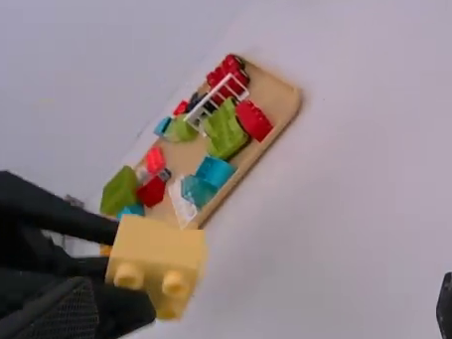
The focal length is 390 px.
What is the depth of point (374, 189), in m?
0.33
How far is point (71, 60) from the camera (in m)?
0.69
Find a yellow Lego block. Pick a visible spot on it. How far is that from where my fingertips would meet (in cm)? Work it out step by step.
Where the fingertips would meet: at (265, 297), depth ≈ 9.5 cm
Yellow Lego block: at (156, 258), depth ≈ 13.1 cm
Forward = object depth - fingertip depth = 13.1 - 9.5 = 3.6 cm
Right of the fingertips ≈ -3.6 cm
Down from the fingertips ≈ 0.0 cm
Straight-line distance = sqrt(forward^2 + right^2 + down^2) = sqrt(3.6^2 + (-3.6)^2 + 0.0^2) = 5.1 cm
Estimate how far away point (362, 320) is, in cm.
27.9
